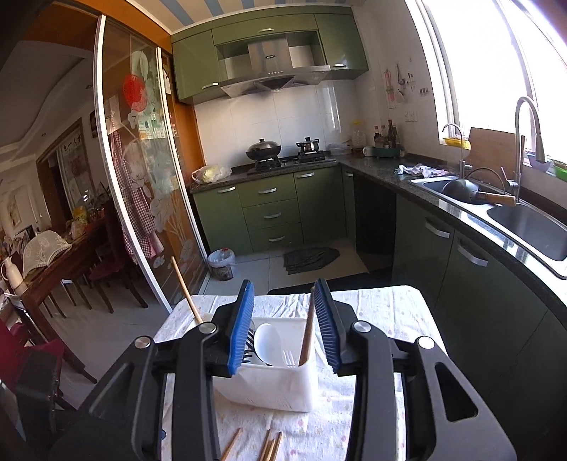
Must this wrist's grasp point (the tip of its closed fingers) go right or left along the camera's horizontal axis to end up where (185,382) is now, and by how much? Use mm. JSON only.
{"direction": "left", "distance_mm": 29}

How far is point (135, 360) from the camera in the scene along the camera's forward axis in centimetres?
5.3

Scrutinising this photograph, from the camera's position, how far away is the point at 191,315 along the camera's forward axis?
46.5 cm

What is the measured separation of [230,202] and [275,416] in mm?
1699

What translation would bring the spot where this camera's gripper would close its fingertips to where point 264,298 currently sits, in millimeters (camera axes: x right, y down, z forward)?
(-39, 112, 359)

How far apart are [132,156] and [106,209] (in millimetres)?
572

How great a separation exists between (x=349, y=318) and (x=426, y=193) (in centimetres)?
83.4

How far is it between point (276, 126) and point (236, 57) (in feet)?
2.97

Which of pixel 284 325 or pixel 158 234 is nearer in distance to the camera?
pixel 284 325

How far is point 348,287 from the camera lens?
1.46 meters

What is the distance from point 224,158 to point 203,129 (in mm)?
411

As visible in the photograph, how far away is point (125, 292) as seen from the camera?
1833 mm

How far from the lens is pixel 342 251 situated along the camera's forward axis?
1910mm

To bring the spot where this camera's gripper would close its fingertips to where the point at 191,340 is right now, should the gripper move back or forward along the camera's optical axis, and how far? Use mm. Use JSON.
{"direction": "back", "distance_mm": 62}

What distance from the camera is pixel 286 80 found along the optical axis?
1.59m

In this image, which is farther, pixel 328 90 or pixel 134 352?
pixel 328 90

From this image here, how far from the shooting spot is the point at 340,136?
6.876 feet

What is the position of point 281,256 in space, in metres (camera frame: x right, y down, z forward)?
(-0.002, 0.205, 2.057)

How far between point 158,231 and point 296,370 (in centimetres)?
132.8

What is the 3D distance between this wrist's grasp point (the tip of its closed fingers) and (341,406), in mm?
245

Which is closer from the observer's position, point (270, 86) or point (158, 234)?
point (158, 234)

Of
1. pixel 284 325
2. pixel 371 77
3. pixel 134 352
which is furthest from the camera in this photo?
pixel 371 77

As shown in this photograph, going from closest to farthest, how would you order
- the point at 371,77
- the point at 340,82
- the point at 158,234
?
the point at 158,234, the point at 371,77, the point at 340,82

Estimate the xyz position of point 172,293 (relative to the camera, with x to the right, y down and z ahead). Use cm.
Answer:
(-69.8, 37.6, 124.3)

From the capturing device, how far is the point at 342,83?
1.84 metres

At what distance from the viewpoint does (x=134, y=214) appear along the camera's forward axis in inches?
39.52

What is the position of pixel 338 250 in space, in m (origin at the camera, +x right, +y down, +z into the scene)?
(0.519, 0.144, 1.949)
